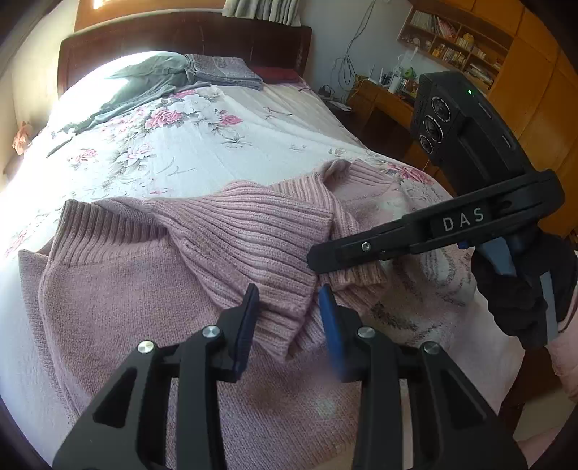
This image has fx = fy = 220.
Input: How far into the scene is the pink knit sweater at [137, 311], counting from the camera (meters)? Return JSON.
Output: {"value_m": 0.115}
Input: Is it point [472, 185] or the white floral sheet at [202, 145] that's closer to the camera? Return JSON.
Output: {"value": "point [472, 185]"}
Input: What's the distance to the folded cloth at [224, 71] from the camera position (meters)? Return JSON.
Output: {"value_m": 0.952}
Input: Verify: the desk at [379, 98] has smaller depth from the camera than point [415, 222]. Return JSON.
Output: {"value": false}
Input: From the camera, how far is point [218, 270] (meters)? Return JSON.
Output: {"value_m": 0.141}
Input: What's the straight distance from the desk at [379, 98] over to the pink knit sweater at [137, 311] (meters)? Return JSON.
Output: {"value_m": 2.298}
